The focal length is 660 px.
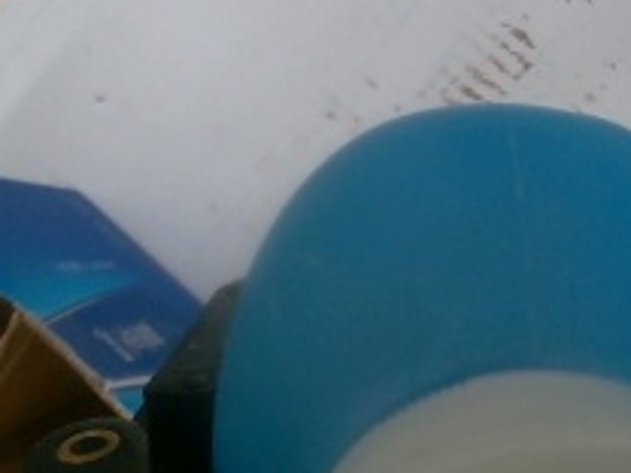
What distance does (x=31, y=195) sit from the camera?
37.8 cm

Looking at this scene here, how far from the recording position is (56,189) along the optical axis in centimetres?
41.3

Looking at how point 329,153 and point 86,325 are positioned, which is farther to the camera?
point 329,153

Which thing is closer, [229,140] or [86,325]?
[86,325]

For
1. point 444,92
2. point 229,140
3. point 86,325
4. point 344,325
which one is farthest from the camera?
point 229,140

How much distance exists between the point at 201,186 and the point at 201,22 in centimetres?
10.2

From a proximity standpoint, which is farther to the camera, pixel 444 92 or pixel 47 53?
pixel 47 53

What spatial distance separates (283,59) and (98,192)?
147 mm

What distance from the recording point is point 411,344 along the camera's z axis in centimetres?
7.7

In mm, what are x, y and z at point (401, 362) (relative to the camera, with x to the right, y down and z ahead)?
(10, 15, 77)

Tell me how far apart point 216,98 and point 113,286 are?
143 mm

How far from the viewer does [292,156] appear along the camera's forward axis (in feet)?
1.371

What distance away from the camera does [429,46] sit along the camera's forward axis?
0.401m

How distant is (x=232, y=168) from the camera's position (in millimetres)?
426

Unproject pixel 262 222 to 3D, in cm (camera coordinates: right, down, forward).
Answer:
(-3.2, -0.8, 42.2)

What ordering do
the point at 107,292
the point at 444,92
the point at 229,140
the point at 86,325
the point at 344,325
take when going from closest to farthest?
the point at 344,325
the point at 86,325
the point at 107,292
the point at 444,92
the point at 229,140

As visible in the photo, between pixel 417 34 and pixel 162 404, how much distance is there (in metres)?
0.353

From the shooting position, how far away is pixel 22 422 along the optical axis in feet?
1.191

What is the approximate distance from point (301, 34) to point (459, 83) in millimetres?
102

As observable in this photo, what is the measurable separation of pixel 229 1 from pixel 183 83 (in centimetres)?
5.8

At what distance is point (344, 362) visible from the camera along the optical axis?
80mm

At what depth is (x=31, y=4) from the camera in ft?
1.496

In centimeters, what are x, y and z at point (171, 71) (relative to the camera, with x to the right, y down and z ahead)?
(-8.9, -10.4, 43.5)
